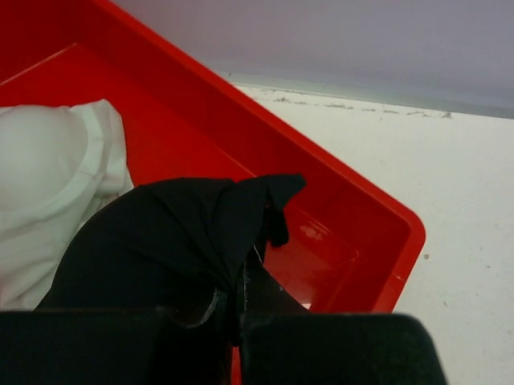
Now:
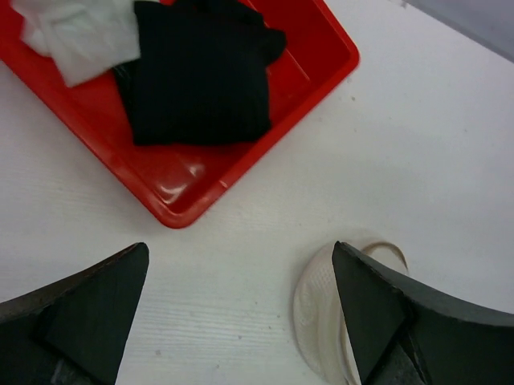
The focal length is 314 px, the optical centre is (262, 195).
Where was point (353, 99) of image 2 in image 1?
[427, 256]
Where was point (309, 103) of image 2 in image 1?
hidden
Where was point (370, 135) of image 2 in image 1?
[470, 302]
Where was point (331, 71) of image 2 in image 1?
[386, 245]
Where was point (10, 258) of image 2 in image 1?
out of view
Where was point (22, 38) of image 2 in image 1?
out of view
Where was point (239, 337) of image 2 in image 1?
out of view
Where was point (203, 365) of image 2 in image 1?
out of view
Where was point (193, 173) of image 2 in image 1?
out of view
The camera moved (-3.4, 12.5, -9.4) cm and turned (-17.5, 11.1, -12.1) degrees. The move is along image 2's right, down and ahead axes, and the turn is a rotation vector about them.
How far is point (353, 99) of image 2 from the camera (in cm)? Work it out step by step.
Same point in image 1: (427, 256)
Lens distortion: small
With the camera's turn undone = (427, 256) rotated by (17.5, -11.1, 12.1) degrees = (348, 183)
Disparity in y = 183 - 99 = 84 px
Pixels from centre = 183 - 195 = -12 px
Depth = (focal length * move down - pixels from centre * move ahead) / disparity = (314 * 12.5 - (-12) * (-9.4)) / 84 = (3925 - 112.8) / 84 = 3812.2 / 84 = 45.4 cm
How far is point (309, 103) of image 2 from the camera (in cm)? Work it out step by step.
Same point in image 1: hidden, so can't triangulate
Depth ~ 32.0 cm
